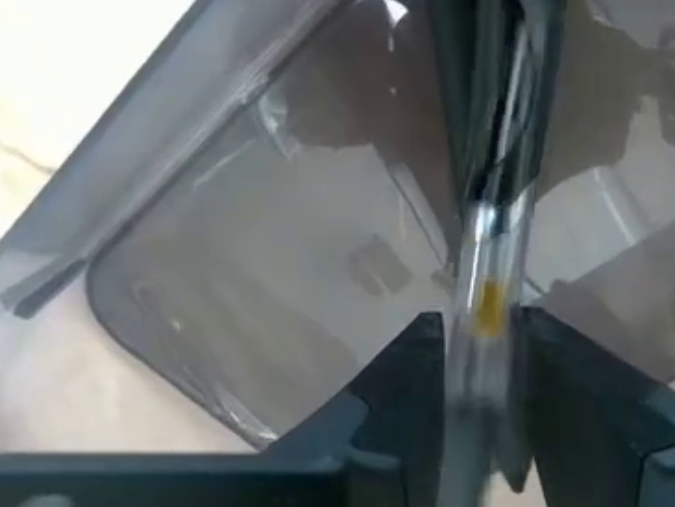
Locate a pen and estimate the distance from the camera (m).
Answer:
(476, 271), 0.101 m

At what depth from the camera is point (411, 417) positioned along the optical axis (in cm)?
6.6

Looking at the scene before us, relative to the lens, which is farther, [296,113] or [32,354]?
[32,354]

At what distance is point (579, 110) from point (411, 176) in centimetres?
3.8

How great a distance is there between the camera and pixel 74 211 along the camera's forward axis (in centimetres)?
15.6

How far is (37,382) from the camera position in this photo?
19.4 cm

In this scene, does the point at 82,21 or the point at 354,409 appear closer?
the point at 354,409

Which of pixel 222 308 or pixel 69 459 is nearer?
pixel 69 459

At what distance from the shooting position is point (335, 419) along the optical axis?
6.7 cm

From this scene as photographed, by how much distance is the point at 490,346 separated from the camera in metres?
0.10

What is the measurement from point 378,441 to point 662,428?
3.0 centimetres

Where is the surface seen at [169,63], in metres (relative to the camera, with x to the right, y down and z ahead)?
(-0.035, -0.040, 0.131)

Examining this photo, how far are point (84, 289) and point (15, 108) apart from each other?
49mm

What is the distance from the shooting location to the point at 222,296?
16.0 cm

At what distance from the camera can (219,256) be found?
15.4 cm

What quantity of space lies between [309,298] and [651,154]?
0.286 feet

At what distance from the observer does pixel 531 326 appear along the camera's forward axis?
3.70 inches

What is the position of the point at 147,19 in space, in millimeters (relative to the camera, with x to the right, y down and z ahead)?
(-38, -48, 127)
